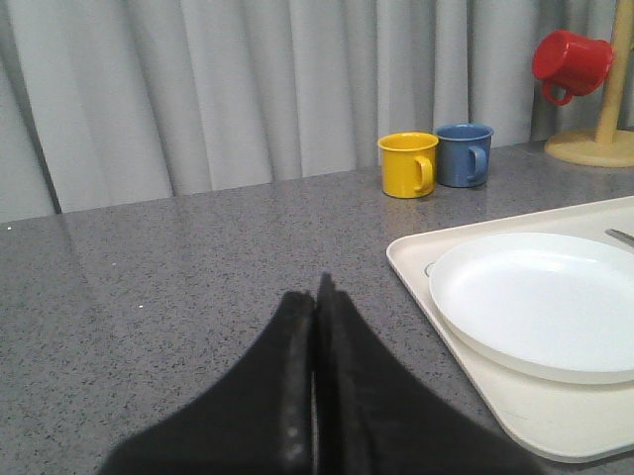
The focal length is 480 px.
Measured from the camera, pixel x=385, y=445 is 2.4 inches away.
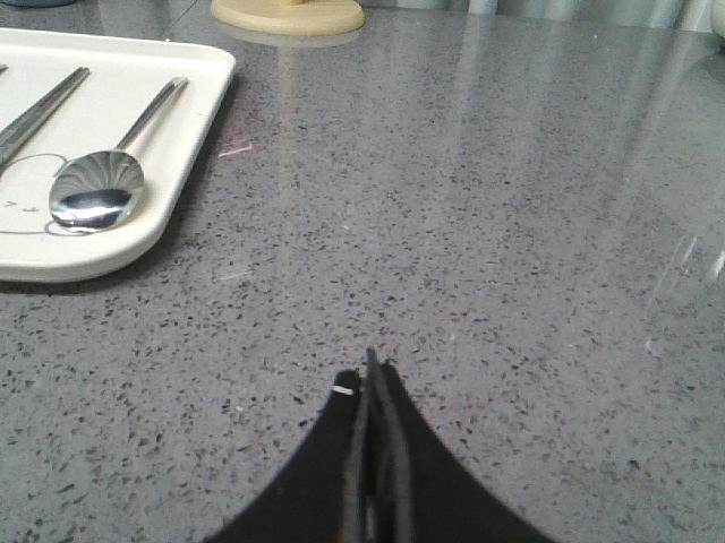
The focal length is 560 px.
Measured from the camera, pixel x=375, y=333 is 7.8 inches away.
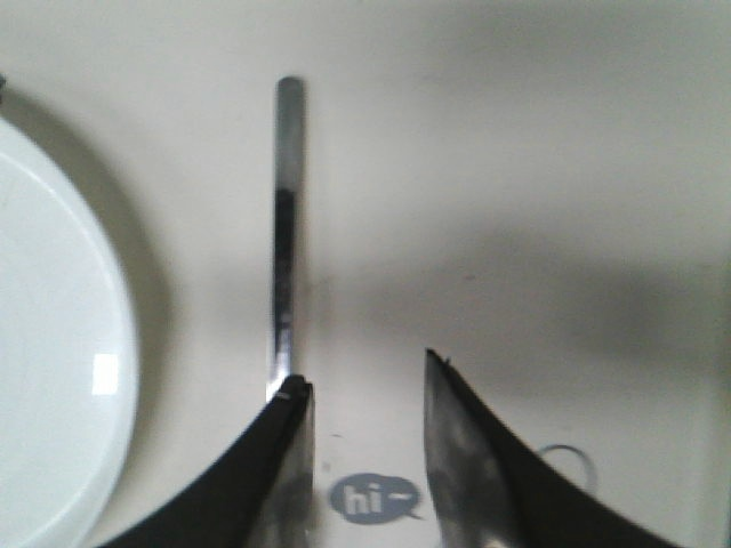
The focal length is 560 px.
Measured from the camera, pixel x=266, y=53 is 7.2 inches away.
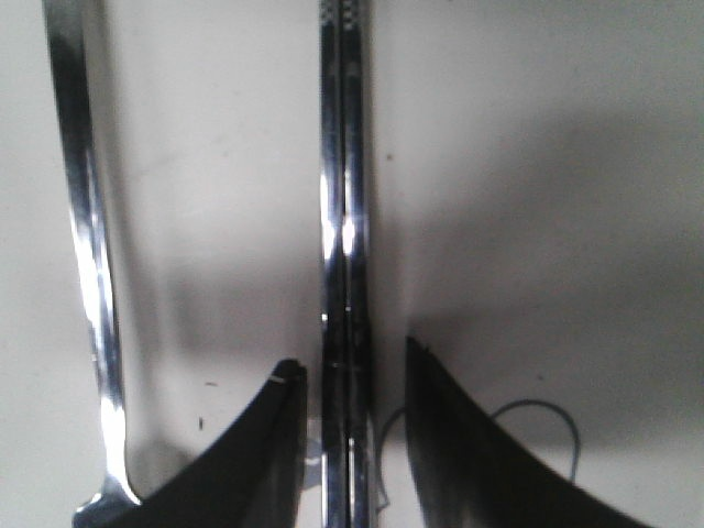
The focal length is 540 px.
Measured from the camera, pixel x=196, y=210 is 4.7 inches away.
